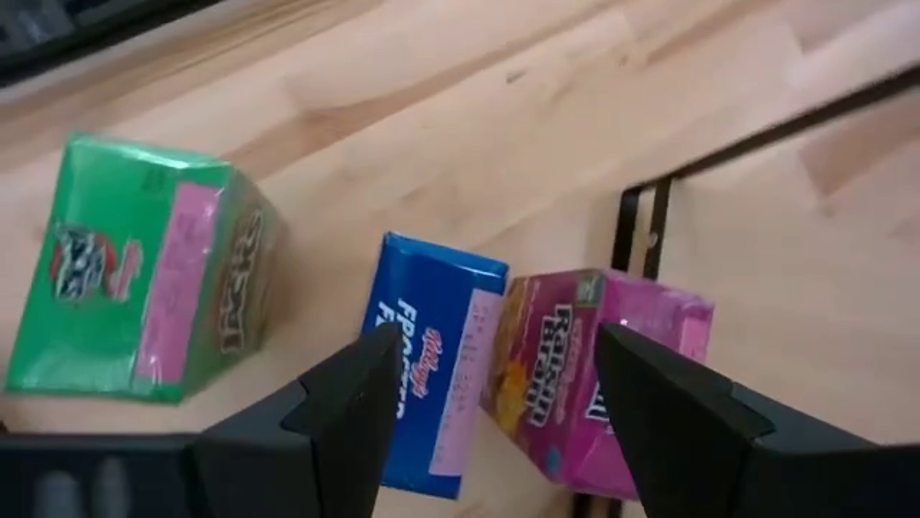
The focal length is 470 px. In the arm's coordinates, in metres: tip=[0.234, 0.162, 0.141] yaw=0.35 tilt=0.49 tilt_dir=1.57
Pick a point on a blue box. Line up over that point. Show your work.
Blue box: pixel (426, 364)
Going straight down, the gripper lands at: (480, 338)
Error right in the image ≈ -0.017 m
Error up in the image ≈ -0.008 m
Image right, in the arm's axes = (cos(yaw), sin(yaw)) = (cos(0.35), sin(0.35)) = (0.939, 0.343)
Image up, in the arm's axes = (-sin(yaw), cos(yaw)) = (-0.343, 0.939)
Move = error right × image right + error up × image up = -0.017 × (0.939, 0.343) + (-0.008) × (-0.343, 0.939) = (-0.013, -0.013) m
Target = tip + move = (0.234, 0.162) + (-0.013, -0.013) = (0.221, 0.149) m
Distance to move = √((-0.013)² + (-0.013)²) = 0.018 m
Lined up already (within 0.02 m)? 0.018 < 0.02, so yes
